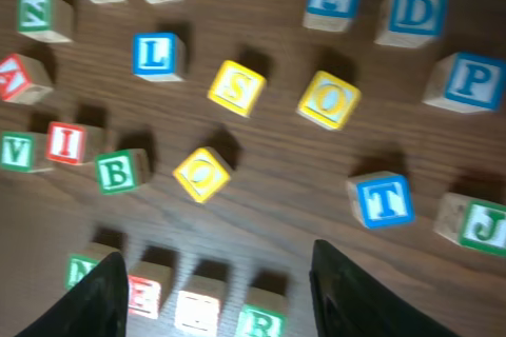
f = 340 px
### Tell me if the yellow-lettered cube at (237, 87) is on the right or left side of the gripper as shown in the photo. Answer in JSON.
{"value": "right"}

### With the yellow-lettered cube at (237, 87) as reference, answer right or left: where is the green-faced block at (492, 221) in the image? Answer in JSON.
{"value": "right"}

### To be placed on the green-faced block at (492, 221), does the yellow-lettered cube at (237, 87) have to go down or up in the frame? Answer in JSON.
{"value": "down"}

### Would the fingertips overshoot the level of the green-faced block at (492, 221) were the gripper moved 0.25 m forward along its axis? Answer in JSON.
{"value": true}

